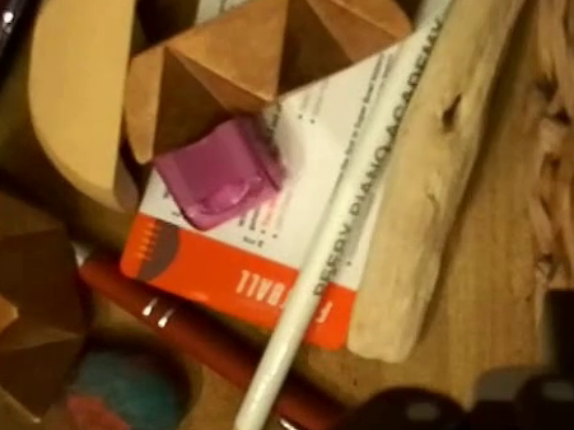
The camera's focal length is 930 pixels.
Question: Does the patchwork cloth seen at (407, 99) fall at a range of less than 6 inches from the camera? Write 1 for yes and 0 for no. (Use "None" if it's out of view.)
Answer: None

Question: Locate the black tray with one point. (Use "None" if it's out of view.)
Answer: None

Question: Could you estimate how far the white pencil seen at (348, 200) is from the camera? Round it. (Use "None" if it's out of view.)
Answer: 10 inches

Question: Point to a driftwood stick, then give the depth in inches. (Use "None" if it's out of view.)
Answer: (449, 136), 9 inches

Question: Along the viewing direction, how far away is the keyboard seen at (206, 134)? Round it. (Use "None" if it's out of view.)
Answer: None

